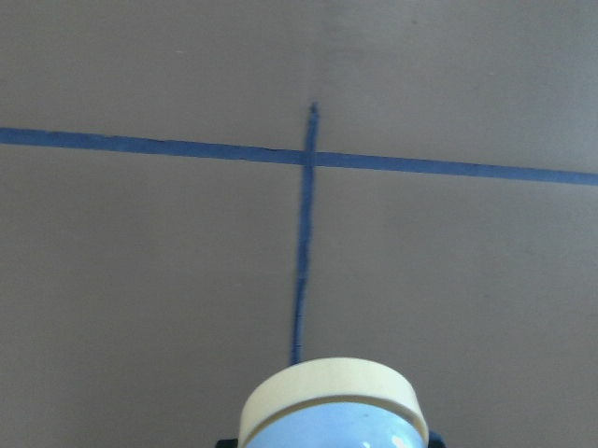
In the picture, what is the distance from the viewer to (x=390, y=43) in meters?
0.338

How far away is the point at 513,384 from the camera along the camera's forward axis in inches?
13.86

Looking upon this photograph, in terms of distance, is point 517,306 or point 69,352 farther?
point 517,306

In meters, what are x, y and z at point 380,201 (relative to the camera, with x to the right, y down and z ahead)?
(0.062, -0.019, 0.330)

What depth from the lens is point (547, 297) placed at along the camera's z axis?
36.3 cm

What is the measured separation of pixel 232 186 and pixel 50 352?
0.156m

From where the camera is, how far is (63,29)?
28.5 centimetres

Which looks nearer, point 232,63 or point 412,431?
point 412,431

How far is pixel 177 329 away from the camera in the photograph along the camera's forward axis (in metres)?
0.291

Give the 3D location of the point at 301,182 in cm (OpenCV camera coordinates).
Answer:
(0.1, -3.2, 31.6)

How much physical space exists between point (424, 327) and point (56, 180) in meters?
0.280

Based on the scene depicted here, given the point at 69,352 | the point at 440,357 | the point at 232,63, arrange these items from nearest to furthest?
the point at 69,352
the point at 232,63
the point at 440,357

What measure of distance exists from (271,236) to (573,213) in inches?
10.35

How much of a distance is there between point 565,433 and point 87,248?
1.325ft

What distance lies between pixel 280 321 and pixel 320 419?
185mm

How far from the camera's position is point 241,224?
30.4 cm

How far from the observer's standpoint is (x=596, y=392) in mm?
372

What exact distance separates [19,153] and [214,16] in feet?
0.520

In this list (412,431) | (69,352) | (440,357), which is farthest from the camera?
(440,357)

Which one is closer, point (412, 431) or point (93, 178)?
point (412, 431)

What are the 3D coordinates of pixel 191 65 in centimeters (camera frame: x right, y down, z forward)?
(-7.5, -11.2, 30.2)

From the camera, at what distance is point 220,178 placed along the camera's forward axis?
0.303 m

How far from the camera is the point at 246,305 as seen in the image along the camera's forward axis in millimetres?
303
